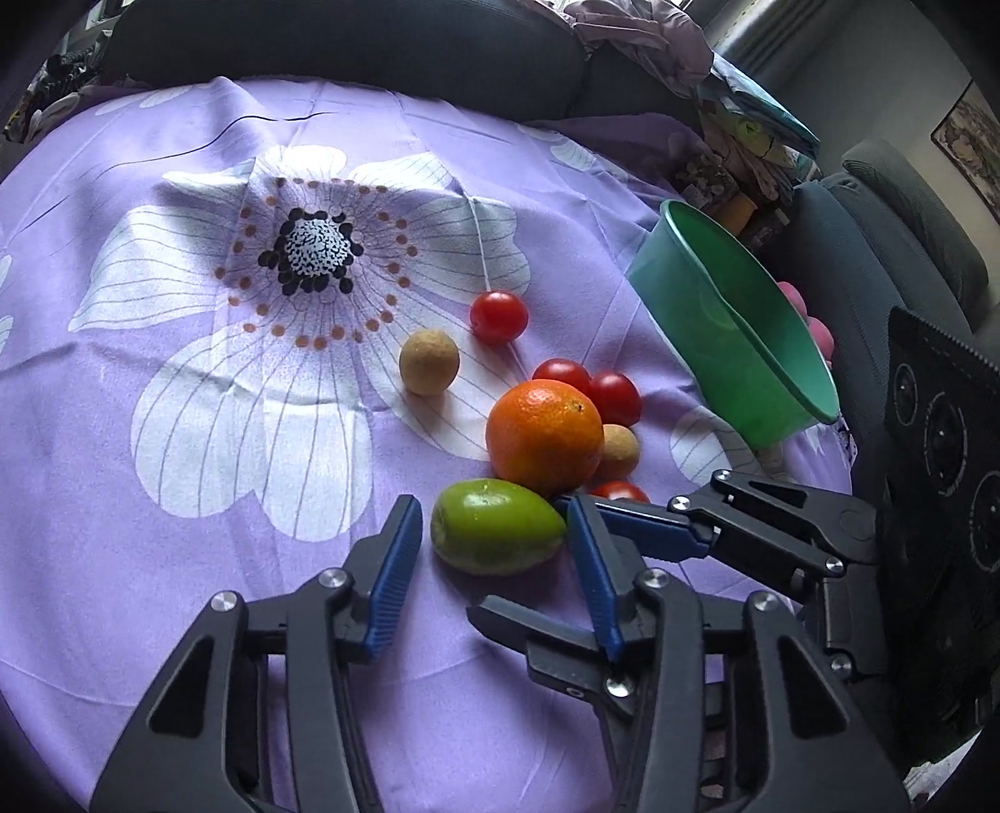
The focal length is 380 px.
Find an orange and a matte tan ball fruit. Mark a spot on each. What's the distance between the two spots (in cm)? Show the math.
Orange: at (543, 427), depth ≈ 13.2 cm
Matte tan ball fruit: at (429, 357), depth ≈ 14.5 cm
Gap in the image plane ≈ 5.0 cm
Depth gap = 14.5 - 13.2 = 1.3 cm
Straight-line distance = sqrt(gap in the image plane^2 + depth gap^2) = sqrt(5.0^2 + 1.3^2) = 5.2 cm
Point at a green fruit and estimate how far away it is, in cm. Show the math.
Position in the image: (487, 526)
Edges: (498, 479), (498, 575)
Apparent size = 575 - 479 = 96 px
Actual size ≈ 3.1 cm
Distance from the camera = focal length * actual size / apparent size = 380 * 3.1 / 96 = 12.3 cm
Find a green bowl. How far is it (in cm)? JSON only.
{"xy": [751, 354], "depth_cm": 16.8}
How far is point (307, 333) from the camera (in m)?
0.15
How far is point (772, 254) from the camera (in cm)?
63.2
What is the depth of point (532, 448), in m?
0.13
